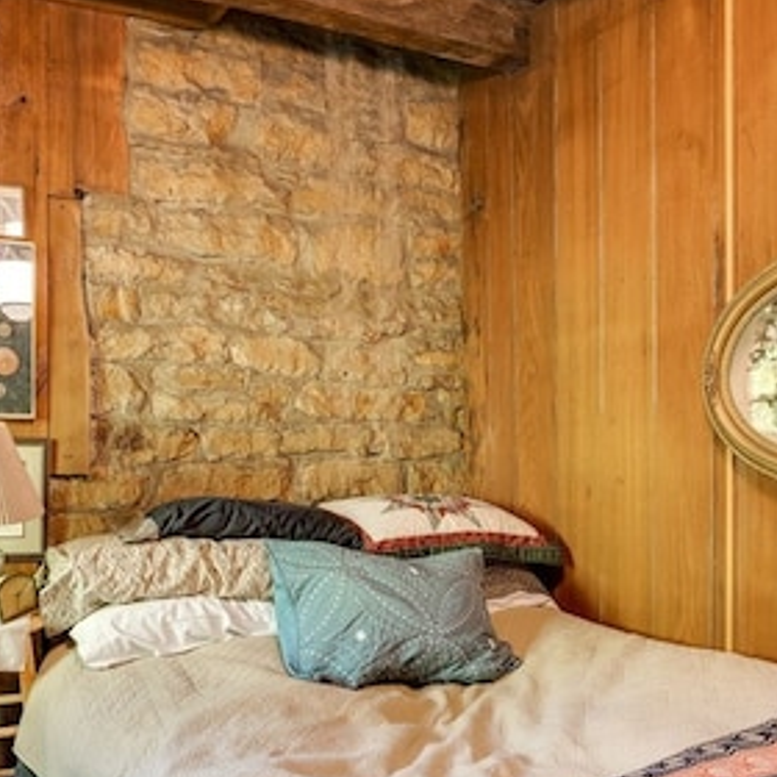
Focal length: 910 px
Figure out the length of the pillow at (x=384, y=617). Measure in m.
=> 0.486 m
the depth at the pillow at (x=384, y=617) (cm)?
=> 177.8 cm
